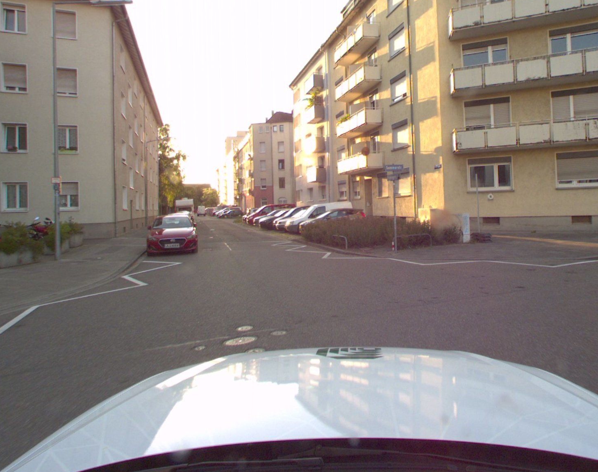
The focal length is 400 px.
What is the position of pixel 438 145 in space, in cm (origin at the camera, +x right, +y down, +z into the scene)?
(710, -448, 1907)

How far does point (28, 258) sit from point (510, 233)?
1706cm

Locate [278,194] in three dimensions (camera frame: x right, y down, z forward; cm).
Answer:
(-357, -790, 7578)

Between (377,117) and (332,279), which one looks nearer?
(332,279)

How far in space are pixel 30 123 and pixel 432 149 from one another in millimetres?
21250

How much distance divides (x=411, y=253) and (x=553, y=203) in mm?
9217

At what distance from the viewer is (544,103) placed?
16.5m

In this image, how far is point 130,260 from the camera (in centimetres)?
1330

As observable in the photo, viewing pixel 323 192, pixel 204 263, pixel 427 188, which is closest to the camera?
pixel 204 263

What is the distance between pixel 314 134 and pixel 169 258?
27393 mm

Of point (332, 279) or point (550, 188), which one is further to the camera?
point (550, 188)

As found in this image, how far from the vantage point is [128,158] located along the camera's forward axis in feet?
97.7

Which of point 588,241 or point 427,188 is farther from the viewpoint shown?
point 427,188

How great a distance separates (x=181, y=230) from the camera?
15.3 metres

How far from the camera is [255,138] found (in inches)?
2992

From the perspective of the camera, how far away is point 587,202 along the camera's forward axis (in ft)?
53.0

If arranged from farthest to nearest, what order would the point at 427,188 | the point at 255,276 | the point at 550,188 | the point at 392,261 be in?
the point at 427,188 > the point at 550,188 > the point at 392,261 > the point at 255,276

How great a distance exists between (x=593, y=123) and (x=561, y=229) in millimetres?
4680

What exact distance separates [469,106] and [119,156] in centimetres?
2130

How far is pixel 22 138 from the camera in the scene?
74.5 feet

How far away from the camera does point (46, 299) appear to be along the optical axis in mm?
8684

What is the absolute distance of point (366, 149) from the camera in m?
24.7

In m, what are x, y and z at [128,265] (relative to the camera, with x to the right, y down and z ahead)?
(-4.95, 0.80, 12.57)
